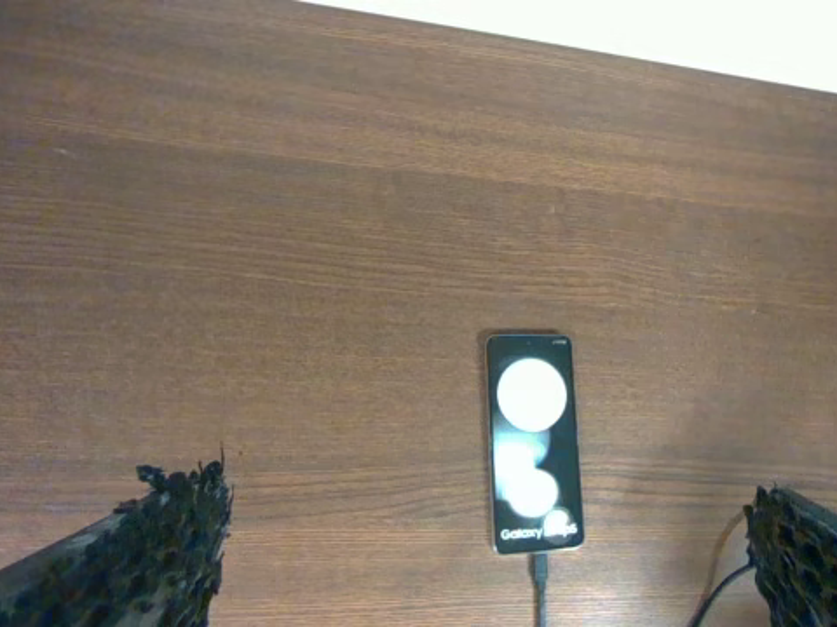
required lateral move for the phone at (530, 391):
right
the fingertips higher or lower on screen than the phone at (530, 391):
lower
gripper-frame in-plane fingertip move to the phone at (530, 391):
right by 25 millimetres and down by 180 millimetres
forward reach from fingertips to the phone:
306 millimetres
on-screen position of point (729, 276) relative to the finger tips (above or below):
above
